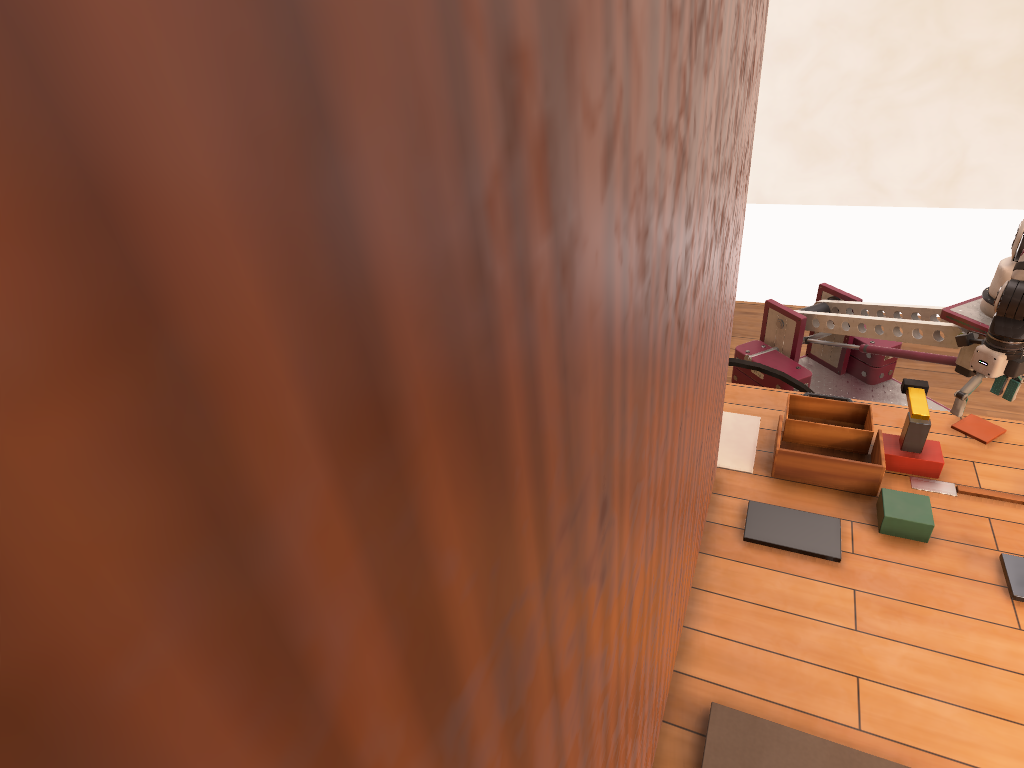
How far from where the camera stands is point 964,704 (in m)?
0.823

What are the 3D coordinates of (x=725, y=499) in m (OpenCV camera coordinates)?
(0.425, 0.230, 1.184)

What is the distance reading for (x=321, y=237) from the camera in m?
0.089

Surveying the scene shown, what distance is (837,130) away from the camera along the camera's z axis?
424.0 cm

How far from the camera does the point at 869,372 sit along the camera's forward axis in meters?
2.202

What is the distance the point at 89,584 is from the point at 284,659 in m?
0.039

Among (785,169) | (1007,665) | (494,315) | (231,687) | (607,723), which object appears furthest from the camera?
(785,169)

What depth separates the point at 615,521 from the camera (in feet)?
1.075

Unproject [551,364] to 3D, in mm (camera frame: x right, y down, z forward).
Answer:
(13, -6, 193)

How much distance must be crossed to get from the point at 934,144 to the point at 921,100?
314 millimetres

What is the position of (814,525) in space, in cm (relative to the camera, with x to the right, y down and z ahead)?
(55.6, 26.0, 109.4)

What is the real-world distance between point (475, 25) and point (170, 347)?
0.301 feet

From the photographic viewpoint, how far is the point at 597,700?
354 mm

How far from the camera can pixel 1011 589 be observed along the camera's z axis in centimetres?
94.7

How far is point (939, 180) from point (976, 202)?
0.963 feet

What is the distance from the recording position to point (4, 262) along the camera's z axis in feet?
0.175

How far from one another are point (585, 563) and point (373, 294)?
20.8 cm

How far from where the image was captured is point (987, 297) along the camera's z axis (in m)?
1.532

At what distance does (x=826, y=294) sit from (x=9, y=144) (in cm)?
253.8

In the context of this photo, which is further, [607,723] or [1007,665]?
[1007,665]

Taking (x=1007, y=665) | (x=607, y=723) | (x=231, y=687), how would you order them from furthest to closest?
1. (x=1007, y=665)
2. (x=607, y=723)
3. (x=231, y=687)

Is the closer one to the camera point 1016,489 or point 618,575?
point 618,575

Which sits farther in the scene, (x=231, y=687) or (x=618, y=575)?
(x=618, y=575)
